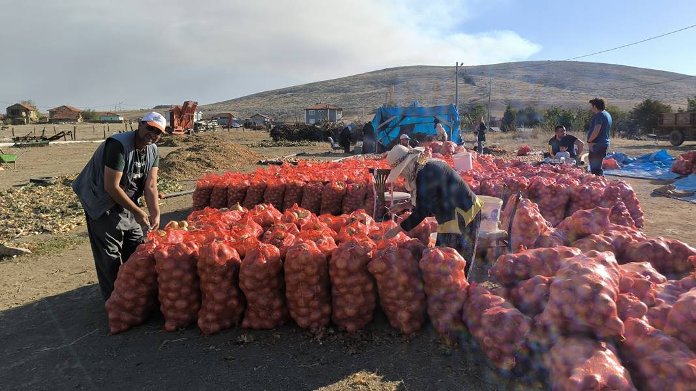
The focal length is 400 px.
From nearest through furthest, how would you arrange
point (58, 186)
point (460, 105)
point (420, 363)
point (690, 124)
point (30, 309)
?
point (420, 363), point (30, 309), point (58, 186), point (690, 124), point (460, 105)

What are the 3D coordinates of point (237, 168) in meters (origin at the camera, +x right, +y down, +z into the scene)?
(-4.01, -0.98, 14.58)

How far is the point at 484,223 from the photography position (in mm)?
3973

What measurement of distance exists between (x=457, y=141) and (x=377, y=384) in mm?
14740

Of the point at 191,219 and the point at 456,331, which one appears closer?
the point at 456,331

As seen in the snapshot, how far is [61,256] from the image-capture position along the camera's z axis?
17.6 ft

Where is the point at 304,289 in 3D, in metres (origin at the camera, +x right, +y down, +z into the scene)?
(-0.33, 0.71, 3.04)

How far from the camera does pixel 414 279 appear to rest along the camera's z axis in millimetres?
3008

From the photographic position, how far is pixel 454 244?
3395mm

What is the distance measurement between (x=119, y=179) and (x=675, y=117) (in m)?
26.5

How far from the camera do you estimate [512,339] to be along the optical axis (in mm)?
2428

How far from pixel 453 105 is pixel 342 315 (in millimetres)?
14502

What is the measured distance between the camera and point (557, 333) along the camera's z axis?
2219 mm

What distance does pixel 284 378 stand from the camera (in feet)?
8.69

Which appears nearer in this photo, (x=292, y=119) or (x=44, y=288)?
(x=44, y=288)

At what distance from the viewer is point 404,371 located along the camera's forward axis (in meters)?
2.68

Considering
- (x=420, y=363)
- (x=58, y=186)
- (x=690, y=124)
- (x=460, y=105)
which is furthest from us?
(x=460, y=105)

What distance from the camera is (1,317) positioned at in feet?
11.9

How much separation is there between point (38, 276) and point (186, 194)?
4.95 metres

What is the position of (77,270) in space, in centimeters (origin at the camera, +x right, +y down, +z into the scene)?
(-326, 90, 485)

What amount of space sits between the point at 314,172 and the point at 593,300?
5.39 metres

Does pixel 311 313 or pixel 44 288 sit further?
pixel 44 288

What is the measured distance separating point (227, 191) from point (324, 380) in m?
4.60
